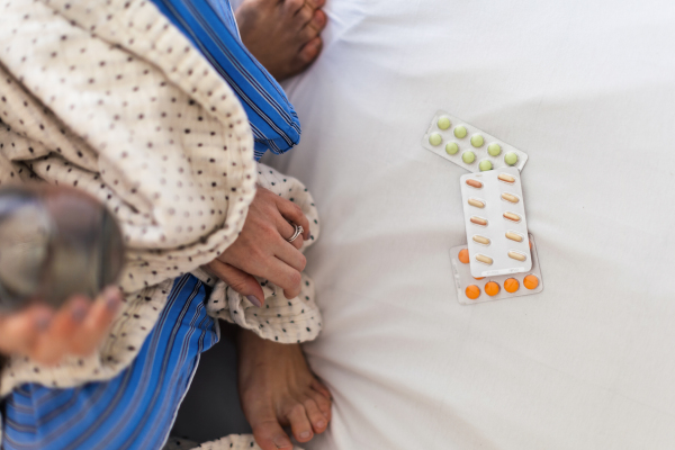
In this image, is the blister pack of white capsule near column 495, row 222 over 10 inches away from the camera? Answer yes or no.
Yes.
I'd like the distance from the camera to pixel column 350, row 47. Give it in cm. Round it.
Roughly 65 centimeters.
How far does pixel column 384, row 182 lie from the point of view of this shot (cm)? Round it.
Roughly 61 centimeters.
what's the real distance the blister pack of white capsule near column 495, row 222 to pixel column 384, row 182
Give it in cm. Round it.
Roughly 12 centimeters.
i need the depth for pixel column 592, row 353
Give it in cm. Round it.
Roughly 54 centimeters.
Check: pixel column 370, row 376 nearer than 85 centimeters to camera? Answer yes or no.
Yes.
